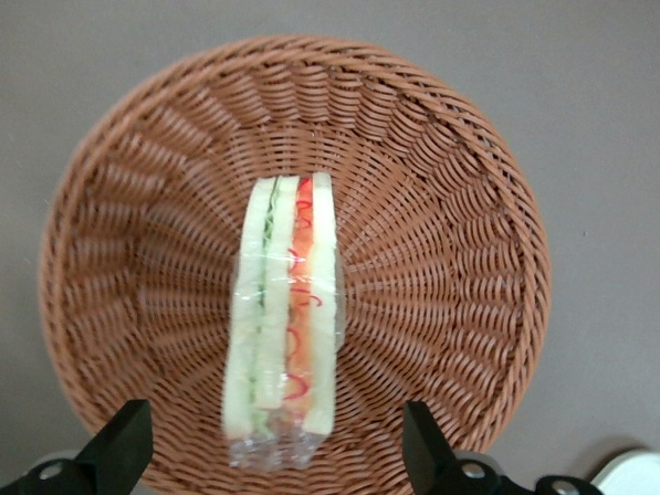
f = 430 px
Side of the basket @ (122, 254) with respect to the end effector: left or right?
Left

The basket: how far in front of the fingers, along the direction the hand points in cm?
12.3 cm

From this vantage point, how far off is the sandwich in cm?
20.1 cm

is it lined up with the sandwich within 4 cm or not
Yep

